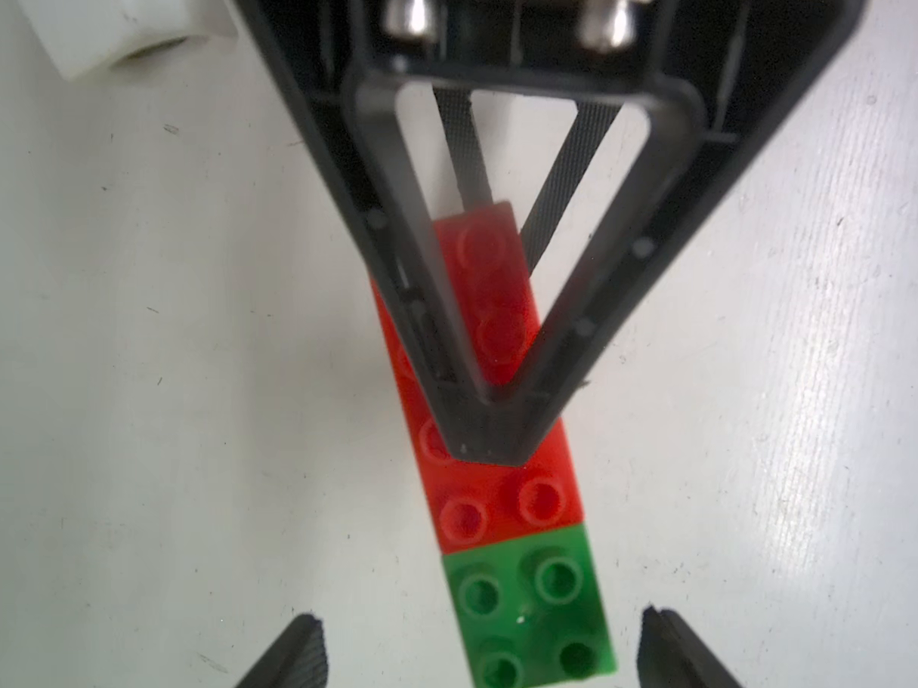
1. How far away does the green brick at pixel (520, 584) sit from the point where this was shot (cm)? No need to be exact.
11
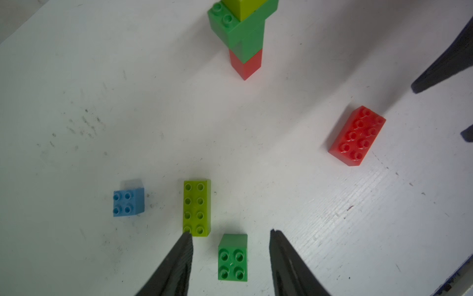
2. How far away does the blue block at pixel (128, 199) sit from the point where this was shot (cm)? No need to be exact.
21
